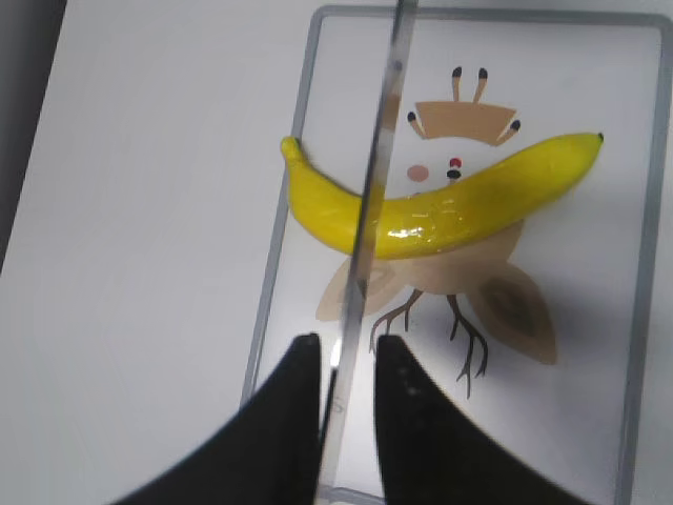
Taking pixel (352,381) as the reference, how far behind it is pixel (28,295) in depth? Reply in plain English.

Seen from the camera, pixel (28,295) lies further off than pixel (352,381) by about 6.5 centimeters.

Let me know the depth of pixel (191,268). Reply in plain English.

Pixel (191,268) sits 34.9 centimeters from the camera.

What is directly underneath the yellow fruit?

A white board with a grey border

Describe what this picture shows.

A gripper with dark jaws and a pale rod running through the view hangs over a grey-edged white board with a printed design, on a pale surface with some yellow fruit.

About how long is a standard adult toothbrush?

About 19 centimetres

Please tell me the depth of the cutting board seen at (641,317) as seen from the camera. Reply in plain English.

The camera is separated from the cutting board seen at (641,317) by 28.4 centimeters.

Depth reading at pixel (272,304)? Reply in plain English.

From the lens, pixel (272,304) is about 32.8 centimeters away.

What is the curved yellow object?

It is a banana, possibly a toy one.

